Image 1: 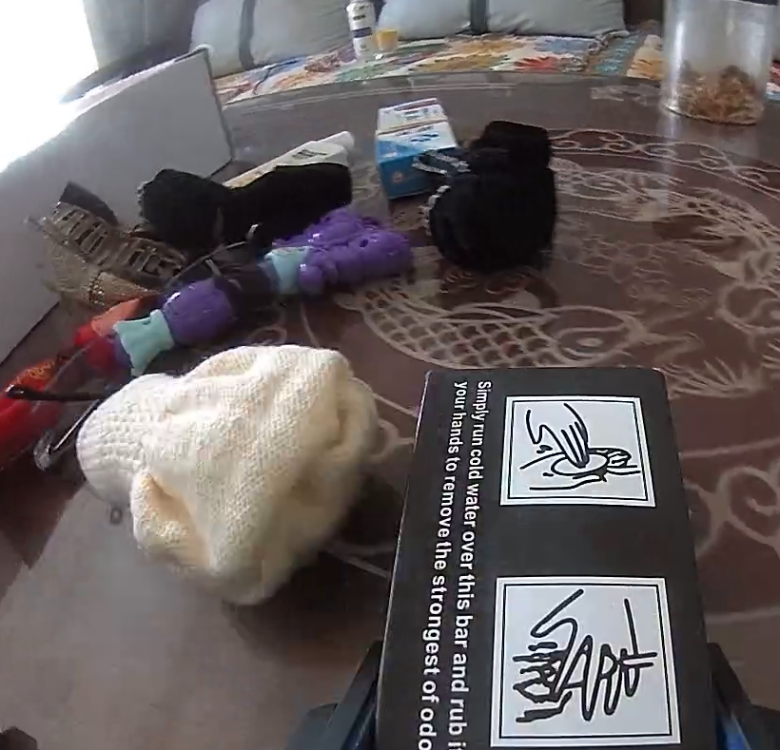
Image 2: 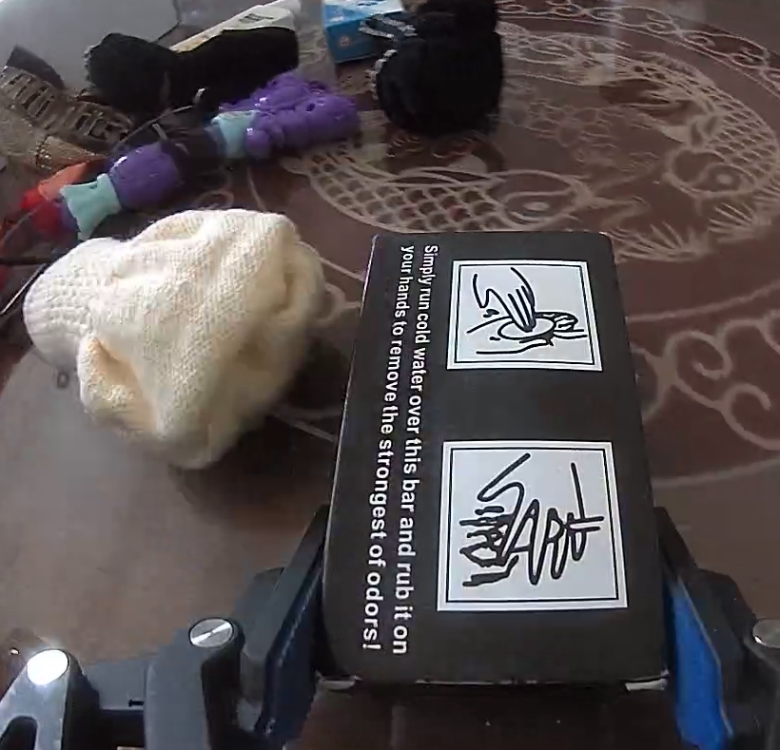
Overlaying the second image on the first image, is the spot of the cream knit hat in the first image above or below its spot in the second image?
below
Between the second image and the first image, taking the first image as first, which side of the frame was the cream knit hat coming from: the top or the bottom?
the bottom
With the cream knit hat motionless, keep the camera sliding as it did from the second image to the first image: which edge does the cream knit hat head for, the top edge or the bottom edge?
the bottom edge
